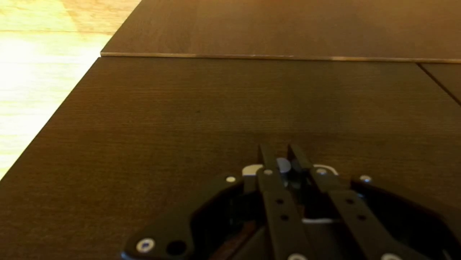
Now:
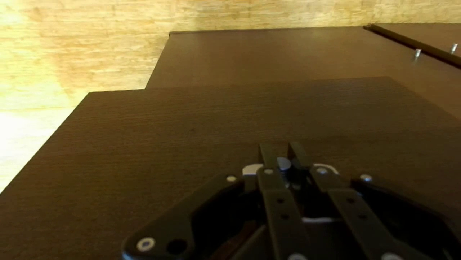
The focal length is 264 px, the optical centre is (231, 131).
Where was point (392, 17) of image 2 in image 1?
out of view
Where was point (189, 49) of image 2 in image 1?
out of view
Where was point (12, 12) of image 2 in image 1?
out of view
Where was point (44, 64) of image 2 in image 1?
out of view
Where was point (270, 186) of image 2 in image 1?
on the gripper
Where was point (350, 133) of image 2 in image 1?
moved
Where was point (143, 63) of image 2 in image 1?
out of view
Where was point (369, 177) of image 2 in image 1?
on the gripper
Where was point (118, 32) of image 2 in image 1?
out of view
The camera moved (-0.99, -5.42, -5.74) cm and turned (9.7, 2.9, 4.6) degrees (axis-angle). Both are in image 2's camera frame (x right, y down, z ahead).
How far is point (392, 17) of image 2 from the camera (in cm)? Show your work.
Same point in image 1: out of view, so can't triangulate
Estimated depth ~ 100.8 cm
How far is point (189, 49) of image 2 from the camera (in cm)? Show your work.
Same point in image 1: out of view, so can't triangulate
Estimated depth ~ 76.5 cm
